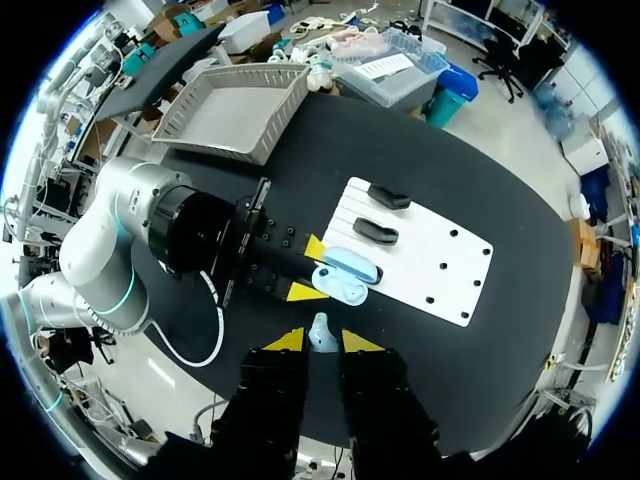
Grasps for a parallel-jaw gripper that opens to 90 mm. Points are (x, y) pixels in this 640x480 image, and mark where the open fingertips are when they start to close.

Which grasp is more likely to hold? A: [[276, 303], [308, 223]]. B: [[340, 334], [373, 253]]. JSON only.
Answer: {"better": "A", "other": "off_balance"}

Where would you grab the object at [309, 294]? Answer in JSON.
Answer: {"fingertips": [[294, 310], [327, 231]]}

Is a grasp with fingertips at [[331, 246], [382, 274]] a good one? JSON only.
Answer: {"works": false, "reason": "misses"}

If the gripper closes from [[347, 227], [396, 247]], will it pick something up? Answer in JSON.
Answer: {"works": true}

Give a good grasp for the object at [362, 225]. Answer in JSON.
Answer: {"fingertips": [[348, 222], [399, 242]]}

